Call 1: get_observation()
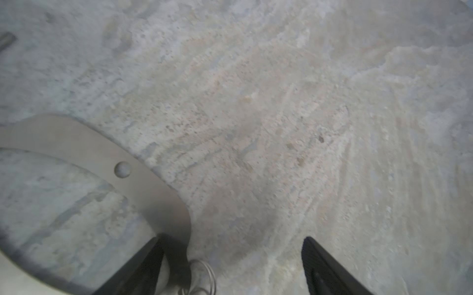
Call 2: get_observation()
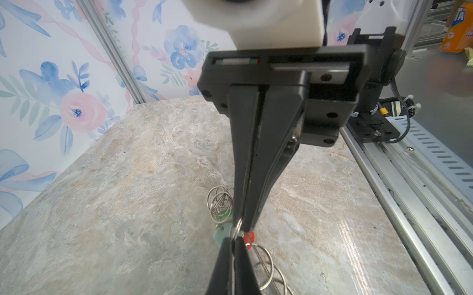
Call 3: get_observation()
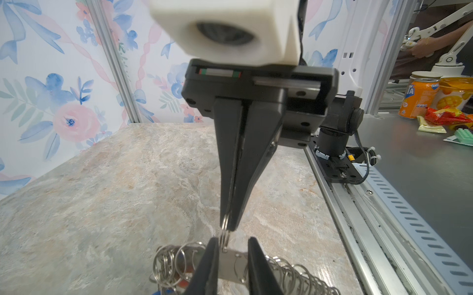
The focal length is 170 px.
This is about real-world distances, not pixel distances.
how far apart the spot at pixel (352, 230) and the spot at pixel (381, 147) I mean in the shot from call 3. Roughly 30.5cm.
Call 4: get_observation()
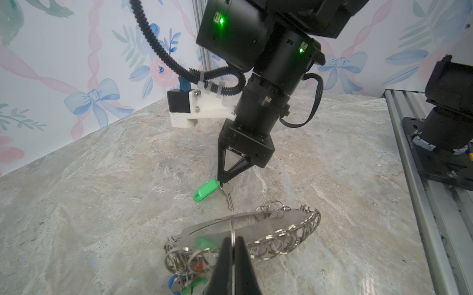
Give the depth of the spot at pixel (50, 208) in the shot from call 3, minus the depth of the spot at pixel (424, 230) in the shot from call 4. 13.3cm.
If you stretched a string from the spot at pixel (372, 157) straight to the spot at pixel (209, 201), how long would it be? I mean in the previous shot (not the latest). Roughly 40.0cm.
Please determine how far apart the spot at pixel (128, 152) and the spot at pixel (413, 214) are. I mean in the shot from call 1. Roughly 23.3cm.
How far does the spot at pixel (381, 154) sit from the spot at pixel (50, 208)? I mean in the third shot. Roughly 77.4cm.
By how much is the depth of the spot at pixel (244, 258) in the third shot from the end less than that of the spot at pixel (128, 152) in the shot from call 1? 2.6cm.
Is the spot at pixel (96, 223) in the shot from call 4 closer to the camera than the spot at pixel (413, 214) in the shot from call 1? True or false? False.
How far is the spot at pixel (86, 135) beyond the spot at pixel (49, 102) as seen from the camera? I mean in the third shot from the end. Roughly 8.5cm.
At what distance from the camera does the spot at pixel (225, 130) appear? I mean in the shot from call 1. Roughly 11.7cm.
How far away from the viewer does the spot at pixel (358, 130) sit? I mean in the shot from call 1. Roughly 14.3cm.
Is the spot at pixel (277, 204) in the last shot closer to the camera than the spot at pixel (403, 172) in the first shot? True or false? False.
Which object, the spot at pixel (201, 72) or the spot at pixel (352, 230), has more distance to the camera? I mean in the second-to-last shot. The spot at pixel (352, 230).
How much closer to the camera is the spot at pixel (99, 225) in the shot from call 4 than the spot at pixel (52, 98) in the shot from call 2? 22.2cm.
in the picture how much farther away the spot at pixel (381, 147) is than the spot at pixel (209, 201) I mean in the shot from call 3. Roughly 11.4cm.
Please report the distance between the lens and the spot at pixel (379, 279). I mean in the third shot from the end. Roughly 17.9cm.
